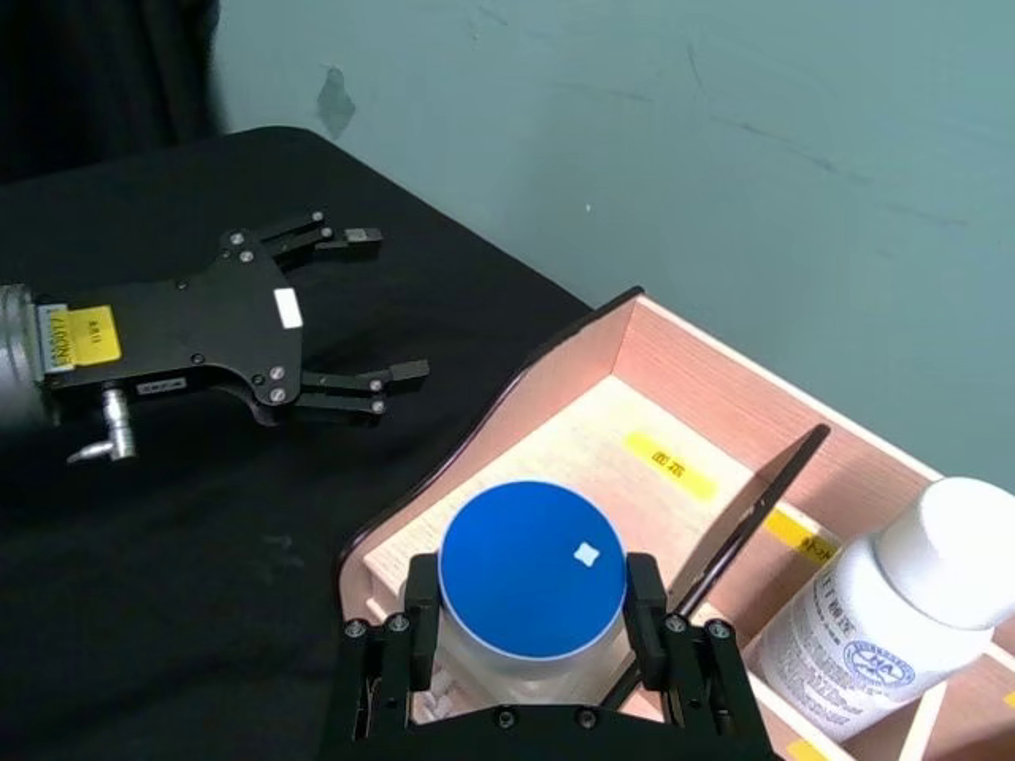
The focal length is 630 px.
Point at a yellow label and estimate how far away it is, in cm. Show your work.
Location: (663, 460)
Opposite edges: (626, 436), (713, 494)
Apparent size = √((713 − 626)² + (494 − 436)²) = 105 px
Physical size ≈ 5.0 cm
Distance from the camera = focal length × physical size ÷ apparent size = 630 × 5.0 ÷ 105 = 30.0 cm
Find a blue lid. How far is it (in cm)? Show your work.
Location: (533, 579)
Opposite edges: (440, 570), (624, 570)
Apparent size = 624 − 440 = 184 px
Physical size ≈ 4.7 cm
Distance from the camera = focal length × physical size ÷ apparent size = 630 × 4.7 ÷ 184 = 16.1 cm
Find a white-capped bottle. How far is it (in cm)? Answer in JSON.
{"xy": [907, 606], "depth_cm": 17.3}
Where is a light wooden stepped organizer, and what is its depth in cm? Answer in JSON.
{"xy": [643, 416], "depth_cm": 32.9}
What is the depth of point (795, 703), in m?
0.215
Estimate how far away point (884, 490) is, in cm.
26.9
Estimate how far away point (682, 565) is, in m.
0.268
